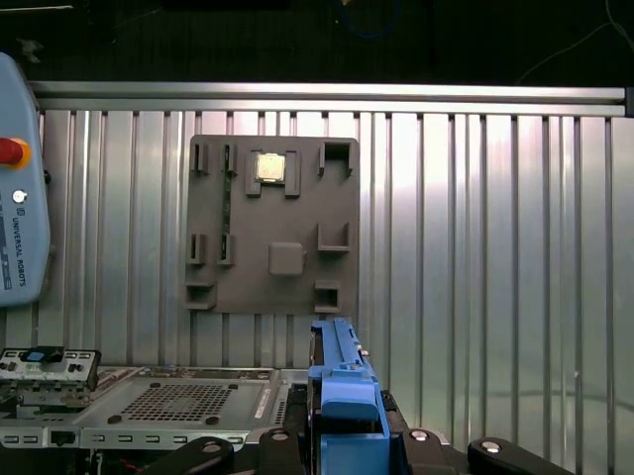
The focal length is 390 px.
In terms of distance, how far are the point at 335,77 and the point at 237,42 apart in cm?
35.3

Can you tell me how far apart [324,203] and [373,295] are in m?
0.13

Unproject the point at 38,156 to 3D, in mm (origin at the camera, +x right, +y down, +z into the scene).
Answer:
(-324, -99, 450)

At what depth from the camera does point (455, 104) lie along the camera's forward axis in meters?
0.49

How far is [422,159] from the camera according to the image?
489 mm

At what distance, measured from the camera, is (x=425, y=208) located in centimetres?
48.6

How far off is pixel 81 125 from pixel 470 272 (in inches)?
20.41

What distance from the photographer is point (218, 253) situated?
1.521ft

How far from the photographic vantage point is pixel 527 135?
0.49 metres

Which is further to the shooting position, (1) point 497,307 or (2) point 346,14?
(2) point 346,14

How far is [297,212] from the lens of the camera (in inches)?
18.69

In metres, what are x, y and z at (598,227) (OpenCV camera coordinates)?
(0.354, -0.019, 0.487)

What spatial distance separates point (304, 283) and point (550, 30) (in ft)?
4.64

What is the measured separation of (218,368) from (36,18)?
4.508 feet

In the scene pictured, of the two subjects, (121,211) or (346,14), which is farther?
(346,14)

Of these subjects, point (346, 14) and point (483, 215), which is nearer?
point (483, 215)

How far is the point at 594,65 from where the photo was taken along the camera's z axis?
132.7 centimetres

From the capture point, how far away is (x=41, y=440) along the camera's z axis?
0.31 m

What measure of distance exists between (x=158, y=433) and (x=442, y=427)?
1.107ft

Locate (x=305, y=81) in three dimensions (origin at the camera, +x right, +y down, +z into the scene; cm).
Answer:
(-3.8, -53.8, 131.0)

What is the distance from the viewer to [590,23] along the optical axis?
1333mm
